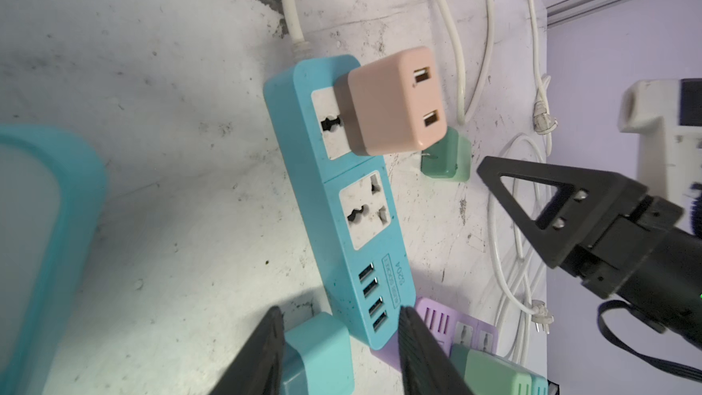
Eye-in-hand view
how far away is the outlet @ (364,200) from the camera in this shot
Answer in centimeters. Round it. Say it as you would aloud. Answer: sixteen centimetres
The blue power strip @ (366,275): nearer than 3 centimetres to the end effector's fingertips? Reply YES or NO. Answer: NO
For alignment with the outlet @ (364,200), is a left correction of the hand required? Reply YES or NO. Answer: NO
